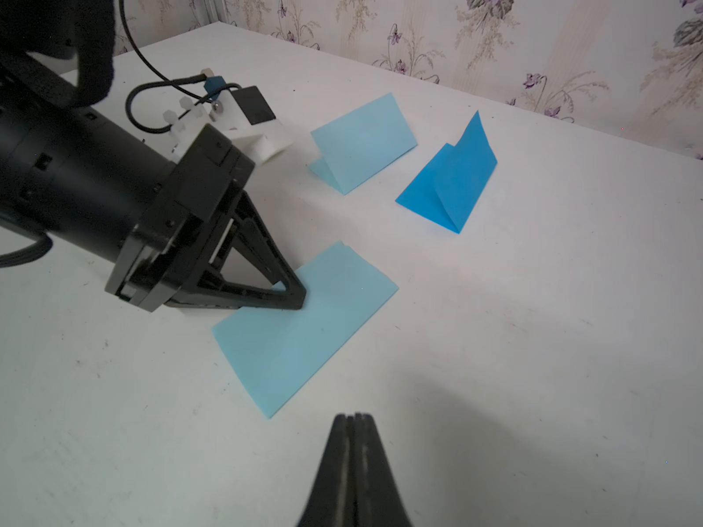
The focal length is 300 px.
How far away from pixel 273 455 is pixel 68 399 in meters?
0.127

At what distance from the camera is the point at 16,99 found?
0.110m

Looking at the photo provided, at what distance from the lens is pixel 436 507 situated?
14.9 cm

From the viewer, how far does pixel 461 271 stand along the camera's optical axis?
0.237m

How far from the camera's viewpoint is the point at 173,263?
13.7 cm

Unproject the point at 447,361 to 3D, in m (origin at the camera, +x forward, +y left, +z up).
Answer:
(0.193, -0.062, -0.059)

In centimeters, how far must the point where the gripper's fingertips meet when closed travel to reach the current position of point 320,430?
8.2

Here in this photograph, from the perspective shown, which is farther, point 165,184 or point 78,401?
point 78,401

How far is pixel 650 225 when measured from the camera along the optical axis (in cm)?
27.8

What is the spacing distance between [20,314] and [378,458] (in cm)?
27.1

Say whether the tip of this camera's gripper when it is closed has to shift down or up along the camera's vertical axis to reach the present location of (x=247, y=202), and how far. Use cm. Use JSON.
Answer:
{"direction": "up", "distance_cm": 8.3}

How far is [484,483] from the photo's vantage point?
0.156 m

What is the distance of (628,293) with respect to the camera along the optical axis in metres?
0.231

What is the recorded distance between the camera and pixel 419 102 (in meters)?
0.411

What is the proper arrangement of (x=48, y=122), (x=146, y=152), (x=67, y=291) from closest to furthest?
(x=48, y=122) → (x=146, y=152) → (x=67, y=291)

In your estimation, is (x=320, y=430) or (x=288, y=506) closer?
(x=288, y=506)

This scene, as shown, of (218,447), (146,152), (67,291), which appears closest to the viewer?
(146,152)

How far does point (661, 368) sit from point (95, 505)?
0.337m

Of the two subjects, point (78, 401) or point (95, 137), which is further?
point (78, 401)

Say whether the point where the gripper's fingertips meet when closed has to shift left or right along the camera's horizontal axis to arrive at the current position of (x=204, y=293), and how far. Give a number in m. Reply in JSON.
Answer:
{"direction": "left", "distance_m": 0.072}

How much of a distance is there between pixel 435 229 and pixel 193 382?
21.4 cm

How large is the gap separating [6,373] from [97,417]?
0.231ft

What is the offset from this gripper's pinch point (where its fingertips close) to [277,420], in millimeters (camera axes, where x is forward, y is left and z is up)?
(73, 42, -34)

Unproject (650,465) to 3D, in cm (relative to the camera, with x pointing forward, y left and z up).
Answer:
(16.3, -16.3, -10.3)

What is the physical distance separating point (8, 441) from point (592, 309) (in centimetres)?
37.5

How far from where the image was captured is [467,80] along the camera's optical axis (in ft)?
1.482

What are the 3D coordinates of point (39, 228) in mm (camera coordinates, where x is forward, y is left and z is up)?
(127, 136, 14)
